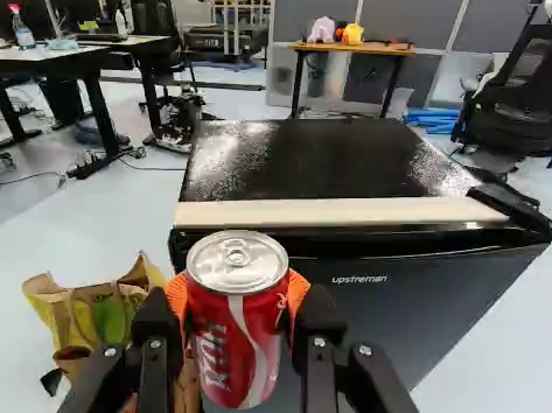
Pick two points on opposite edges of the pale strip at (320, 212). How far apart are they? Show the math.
Physical size: about 42.3 cm
Opposite edges: (173, 215), (495, 210)
Apparent size = sqrt((495 - 173)^2 + (215 - 210)^2) = 322 px
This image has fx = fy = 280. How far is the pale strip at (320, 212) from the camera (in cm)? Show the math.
Depth = focal length * physical size / apparent size = 280 * 42.3 / 322 = 36.8 cm
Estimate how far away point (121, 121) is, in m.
3.05
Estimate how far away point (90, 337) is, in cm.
97.5
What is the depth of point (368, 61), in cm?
274.9
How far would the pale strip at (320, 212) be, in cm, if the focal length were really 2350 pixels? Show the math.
Depth = focal length * physical size / apparent size = 2350 * 42.3 / 322 = 308.7 cm
